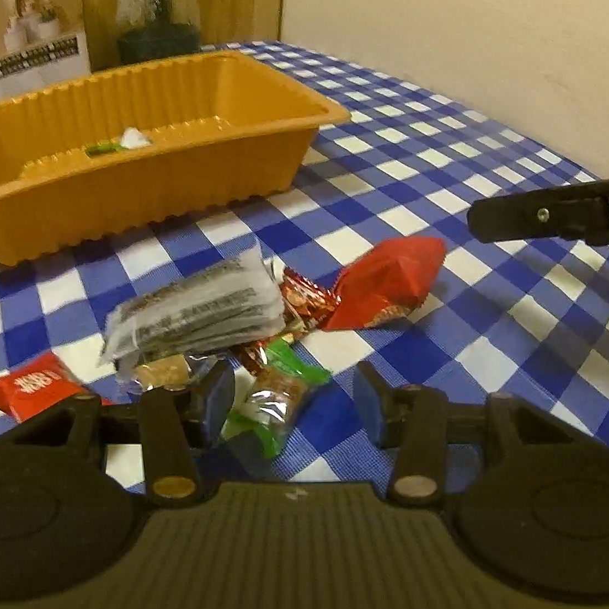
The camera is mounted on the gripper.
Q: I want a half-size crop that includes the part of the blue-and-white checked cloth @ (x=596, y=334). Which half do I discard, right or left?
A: left
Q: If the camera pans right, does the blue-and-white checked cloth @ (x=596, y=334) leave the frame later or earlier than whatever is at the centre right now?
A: later
